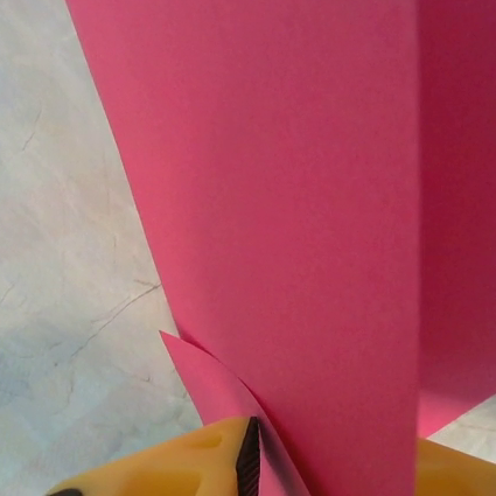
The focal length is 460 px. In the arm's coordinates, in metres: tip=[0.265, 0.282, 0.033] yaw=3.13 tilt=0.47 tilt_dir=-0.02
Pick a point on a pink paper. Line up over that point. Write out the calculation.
Pink paper: at (205, 372)
Where the gripper would land: (294, 439)
Offset right in the picture ≈ -0.033 m
Offset up in the picture ≈ -0.006 m, ignoring height (the point only appears above the landing spot because of the viewpoint)
Picture right, in the arm's axes = (cos(yaw), sin(yaw)) = (cos(3.13), sin(3.13)) = (-1.000, 0.012)
Picture up, in the arm's axes = (-sin(yaw), cos(yaw)) = (-0.012, -1.000)
Move = offset right × picture right + offset up × picture up = -0.033 × (-1.000, 0.012) + (-0.006) × (-0.012, -1.000) = (0.033, 0.006) m
Goal = tip + move = (0.265, 0.282) + (0.033, 0.006) = (0.298, 0.288) m
Distance to move = √(0.033² + 0.006²) = 0.034 m
Already lined up (within 0.02 m)? 0.034 ≥ 0.02, so no
